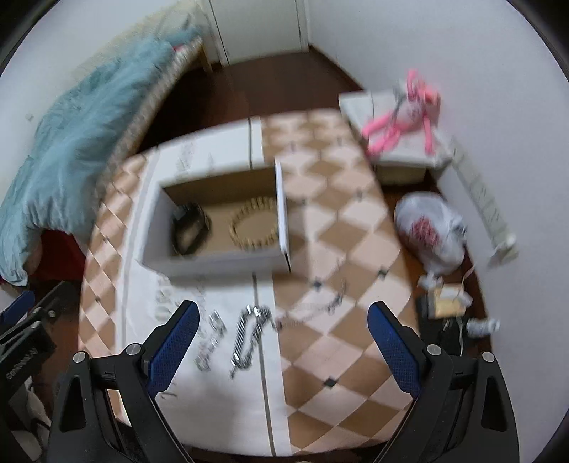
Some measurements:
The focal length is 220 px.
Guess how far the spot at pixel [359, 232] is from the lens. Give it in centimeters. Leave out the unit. 28.1
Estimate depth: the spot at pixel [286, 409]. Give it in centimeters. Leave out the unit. 20.1
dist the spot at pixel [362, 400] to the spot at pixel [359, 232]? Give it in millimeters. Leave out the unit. 216
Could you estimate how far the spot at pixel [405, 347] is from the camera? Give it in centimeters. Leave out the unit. 6.9
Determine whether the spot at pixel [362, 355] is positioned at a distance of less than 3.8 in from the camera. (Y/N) N
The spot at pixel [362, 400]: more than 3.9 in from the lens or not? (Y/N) Y
